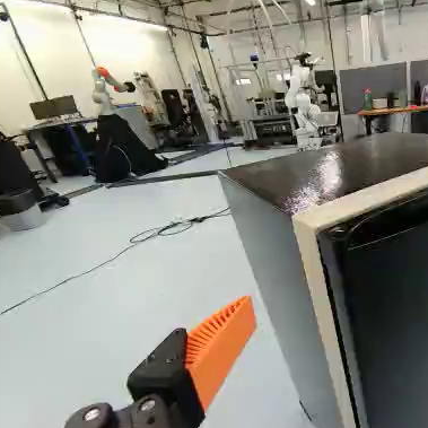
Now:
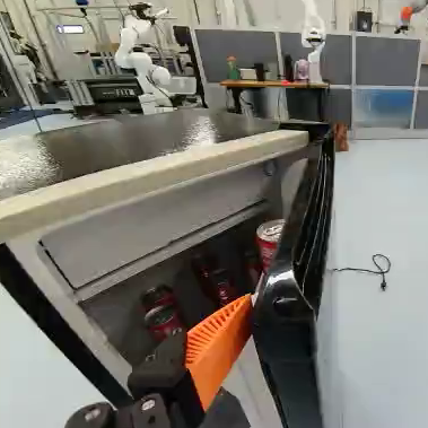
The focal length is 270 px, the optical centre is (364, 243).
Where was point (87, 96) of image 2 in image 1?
[253, 132]
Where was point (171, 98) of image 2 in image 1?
[317, 130]
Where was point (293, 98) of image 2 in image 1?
[417, 121]
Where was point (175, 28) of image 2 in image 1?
[316, 73]
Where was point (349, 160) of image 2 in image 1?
out of view
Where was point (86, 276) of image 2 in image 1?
hidden
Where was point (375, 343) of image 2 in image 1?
out of view
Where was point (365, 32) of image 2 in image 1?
out of view
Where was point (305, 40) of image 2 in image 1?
out of view
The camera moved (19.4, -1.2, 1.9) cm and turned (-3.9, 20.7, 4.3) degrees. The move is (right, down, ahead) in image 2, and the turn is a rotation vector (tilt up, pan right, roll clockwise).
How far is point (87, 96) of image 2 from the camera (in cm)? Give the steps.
Same point in image 1: (253, 132)
Lens distortion: too large to triangulate
Depth ≈ 429.6 cm
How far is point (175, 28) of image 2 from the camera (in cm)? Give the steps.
Same point in image 1: (316, 73)
Lens distortion: too large to triangulate
Depth ≈ 576.4 cm
